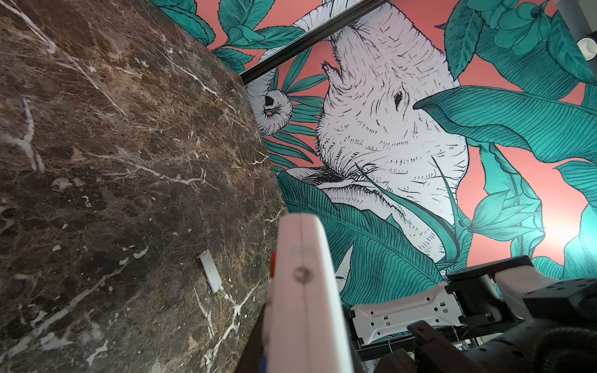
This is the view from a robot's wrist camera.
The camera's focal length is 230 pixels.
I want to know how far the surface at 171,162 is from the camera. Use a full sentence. Looking through the camera, the surface at 171,162 is about 37.7 centimetres away.
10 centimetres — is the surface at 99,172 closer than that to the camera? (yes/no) no
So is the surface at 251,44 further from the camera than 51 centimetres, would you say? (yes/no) yes
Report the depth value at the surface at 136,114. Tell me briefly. The depth of the surface at 136,114 is 34.3 centimetres.
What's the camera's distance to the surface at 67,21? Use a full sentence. The surface at 67,21 has a depth from the camera of 29.0 centimetres.
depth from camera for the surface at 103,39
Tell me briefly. The camera depth at the surface at 103,39 is 33.3 centimetres.
